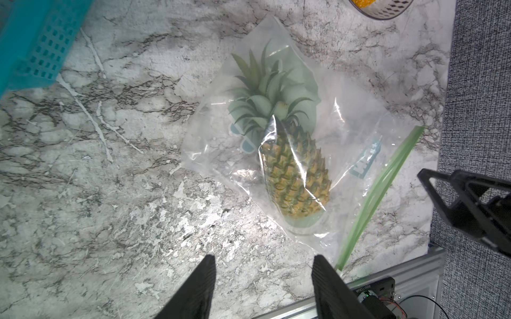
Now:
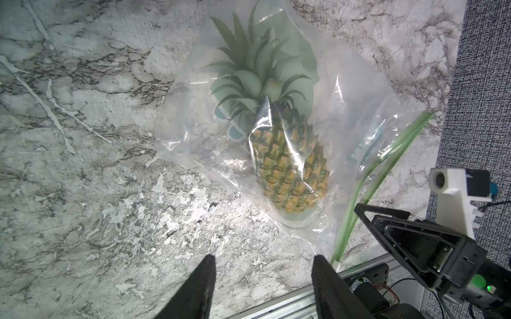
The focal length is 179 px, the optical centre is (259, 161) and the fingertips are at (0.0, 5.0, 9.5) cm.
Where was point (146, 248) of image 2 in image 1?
[164, 250]
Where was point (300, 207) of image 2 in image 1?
[305, 212]
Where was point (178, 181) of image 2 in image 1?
[196, 188]
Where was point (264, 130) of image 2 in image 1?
[273, 144]
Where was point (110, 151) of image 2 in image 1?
[141, 161]
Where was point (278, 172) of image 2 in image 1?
[285, 180]
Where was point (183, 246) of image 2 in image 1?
[197, 249]
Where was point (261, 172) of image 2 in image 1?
[269, 180]
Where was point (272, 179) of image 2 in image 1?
[280, 186]
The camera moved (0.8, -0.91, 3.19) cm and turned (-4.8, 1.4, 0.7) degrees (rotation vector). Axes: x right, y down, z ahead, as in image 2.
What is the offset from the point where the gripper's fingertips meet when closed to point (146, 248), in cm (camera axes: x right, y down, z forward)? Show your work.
In image 1: (164, 250)
Lens distortion: small
Corrected for the turn = (164, 250) rotated by (4.8, -1.4, -0.7) degrees = (163, 234)
Parallax in x = 163 - 146 = 17 px
Pixels from centre = 163 - 259 = -96 px
Depth = (focal length * move right - pixels from centre * move ahead) / parallax = (179 * 0.8 - (-96) * 3.19) / 17 = (143.2 - (-306.24)) / 17 = 449.44 / 17 = 26.4 cm
Right of the camera: about -16.9 cm
Down from the camera: about 12.1 cm
Offset = (right, down, depth) - fingertips = (-16.9, 12.1, 26.4) - (0.0, 5.0, 9.5) = (-16.9, 7.1, 16.9) cm
Would the fingertips close on that exact spot? no
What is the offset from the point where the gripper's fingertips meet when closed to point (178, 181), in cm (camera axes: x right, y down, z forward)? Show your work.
In image 1: (196, 188)
Lens distortion: small
Corrected for the turn = (196, 188) rotated by (4.8, -1.4, -0.7) degrees = (192, 174)
Parallax in x = 192 - 178 = 14 px
Pixels from centre = 192 - 259 = -67 px
Depth = (focal length * move right - pixels from centre * move ahead) / parallax = (179 * 0.8 - (-67) * 3.19) / 14 = (143.2 - (-213.73)) / 14 = 356.93 / 14 = 25.5 cm
Right of the camera: about -11.7 cm
Down from the camera: about 2.6 cm
Offset = (right, down, depth) - fingertips = (-11.7, 2.6, 25.5) - (0.0, 5.0, 9.5) = (-11.7, -2.4, 16.0) cm
Would the fingertips close on that exact spot? no
